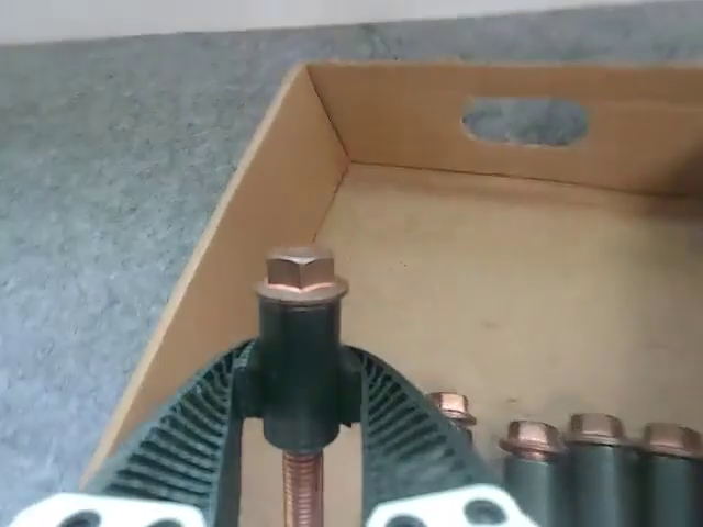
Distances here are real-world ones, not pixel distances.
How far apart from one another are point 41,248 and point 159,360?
0.787 ft

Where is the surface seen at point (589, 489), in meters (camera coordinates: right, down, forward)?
(0.078, 0.075, 0.162)

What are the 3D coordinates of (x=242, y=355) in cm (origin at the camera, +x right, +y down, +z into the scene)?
(-2.4, 2.3, 11.6)

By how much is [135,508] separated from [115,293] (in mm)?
264

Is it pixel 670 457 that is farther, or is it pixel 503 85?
pixel 503 85

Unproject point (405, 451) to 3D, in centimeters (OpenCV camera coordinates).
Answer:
(1.0, 3.4, 8.8)

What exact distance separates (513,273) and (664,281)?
5.9 centimetres

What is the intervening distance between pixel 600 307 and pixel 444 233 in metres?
0.078

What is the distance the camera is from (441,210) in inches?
10.27

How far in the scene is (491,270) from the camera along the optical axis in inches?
9.26

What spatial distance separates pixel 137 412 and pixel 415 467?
122 mm

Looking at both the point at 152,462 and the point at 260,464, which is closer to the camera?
the point at 152,462

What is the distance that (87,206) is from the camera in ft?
1.195

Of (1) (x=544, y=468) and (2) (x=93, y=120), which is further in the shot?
(2) (x=93, y=120)

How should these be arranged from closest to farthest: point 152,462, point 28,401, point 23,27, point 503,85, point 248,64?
1. point 152,462
2. point 503,85
3. point 28,401
4. point 248,64
5. point 23,27

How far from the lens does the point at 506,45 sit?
12.07 inches

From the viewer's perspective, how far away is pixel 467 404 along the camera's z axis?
198 mm

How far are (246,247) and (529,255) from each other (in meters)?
0.130

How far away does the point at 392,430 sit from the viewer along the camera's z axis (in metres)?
0.093

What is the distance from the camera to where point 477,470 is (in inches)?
3.28

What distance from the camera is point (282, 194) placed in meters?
0.239

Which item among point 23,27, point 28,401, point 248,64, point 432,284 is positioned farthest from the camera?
point 23,27

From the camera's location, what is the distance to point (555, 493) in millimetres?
164
